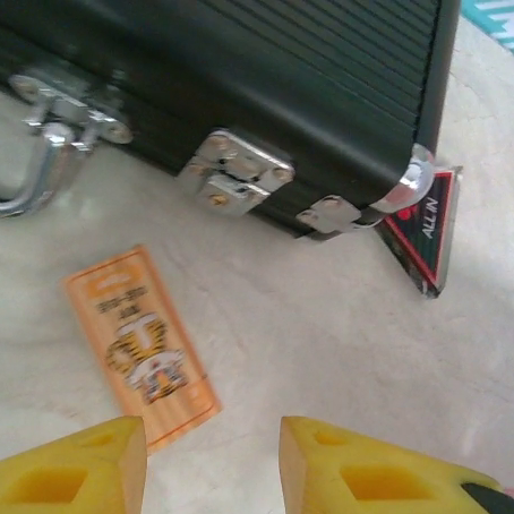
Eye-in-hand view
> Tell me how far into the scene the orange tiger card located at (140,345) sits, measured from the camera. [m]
0.138 m
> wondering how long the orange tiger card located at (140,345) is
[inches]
2.3 in
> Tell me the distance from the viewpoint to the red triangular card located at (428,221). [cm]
20.3 cm
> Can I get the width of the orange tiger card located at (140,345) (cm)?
2.8 cm
